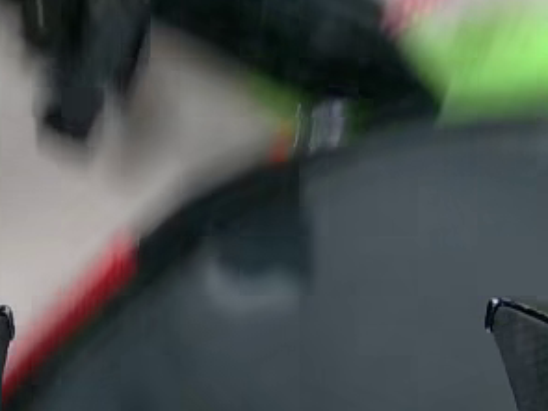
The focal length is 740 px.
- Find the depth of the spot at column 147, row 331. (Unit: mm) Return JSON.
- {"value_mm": 141}
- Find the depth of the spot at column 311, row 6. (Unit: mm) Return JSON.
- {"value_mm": 171}
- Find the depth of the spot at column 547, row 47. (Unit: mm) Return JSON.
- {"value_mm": 207}
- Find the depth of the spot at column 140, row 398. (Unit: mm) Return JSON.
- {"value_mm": 132}
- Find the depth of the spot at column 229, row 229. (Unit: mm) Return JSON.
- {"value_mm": 160}
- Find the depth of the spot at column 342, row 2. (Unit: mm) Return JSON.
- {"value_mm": 173}
